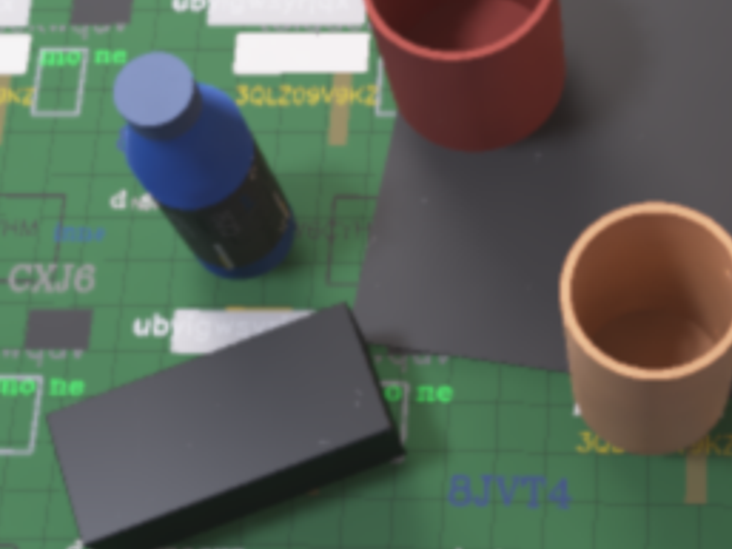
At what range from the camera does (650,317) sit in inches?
24.67

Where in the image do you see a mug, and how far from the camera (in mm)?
(665,320), 625 mm

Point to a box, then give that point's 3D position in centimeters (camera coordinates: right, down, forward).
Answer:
(223, 436), at (-5.7, 6.6, 59.8)

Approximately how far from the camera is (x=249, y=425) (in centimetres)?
59.8

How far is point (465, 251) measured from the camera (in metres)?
0.66

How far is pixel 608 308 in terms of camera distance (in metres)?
0.61

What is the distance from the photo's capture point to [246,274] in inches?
26.23

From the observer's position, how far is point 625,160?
2.166ft

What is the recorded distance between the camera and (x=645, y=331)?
62.5cm
